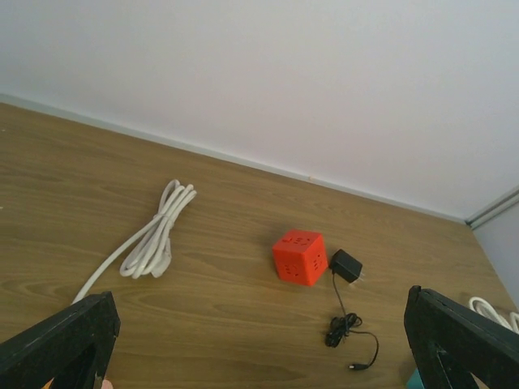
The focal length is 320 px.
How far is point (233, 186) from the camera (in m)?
0.586
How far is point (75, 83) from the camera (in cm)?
50.2
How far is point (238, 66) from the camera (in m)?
0.496
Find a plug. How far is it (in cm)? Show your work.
Location: (345, 265)
Edges: (332, 257), (359, 275)
Size in pixels = √((359 − 332)² + (275 − 257)²) = 32 px
True size ≈ 5.5 cm
Depth = focal length × true size ÷ size in pixels = 320 × 5.5 ÷ 32 = 55.0 cm
